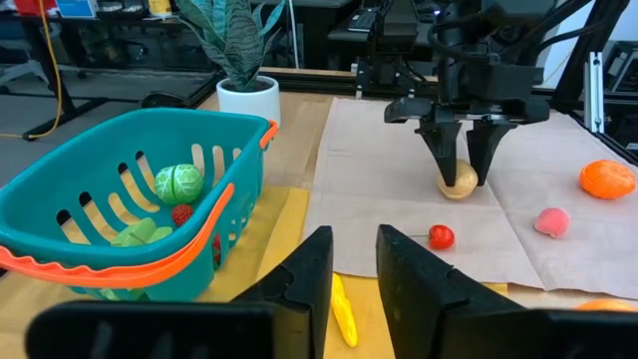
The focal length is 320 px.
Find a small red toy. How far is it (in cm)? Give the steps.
Location: (442, 234)
Edge pixels: (441, 224), (441, 249)
Span in the image = 249 - 224 = 25 px
Real span ≈ 2.4 cm
Depth = focal length × real span / span in the image = 320 × 2.4 / 25 = 30.7 cm
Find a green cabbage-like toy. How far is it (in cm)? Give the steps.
Location: (177, 179)
Edge pixels: (155, 184), (202, 184)
Span in the image = 202 - 155 = 47 px
Real span ≈ 5.0 cm
Depth = focal length × real span / span in the image = 320 × 5.0 / 47 = 34.0 cm
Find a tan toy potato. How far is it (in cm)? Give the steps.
Location: (457, 192)
Edge pixels: (442, 193), (473, 169)
Span in the image = √((473 - 442)² + (193 - 169)²) = 39 px
Real span ≈ 4.4 cm
Depth = focal length × real span / span in the image = 320 × 4.4 / 39 = 36.1 cm
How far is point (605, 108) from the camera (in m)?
0.632
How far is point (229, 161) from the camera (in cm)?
39.3
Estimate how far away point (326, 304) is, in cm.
8.3
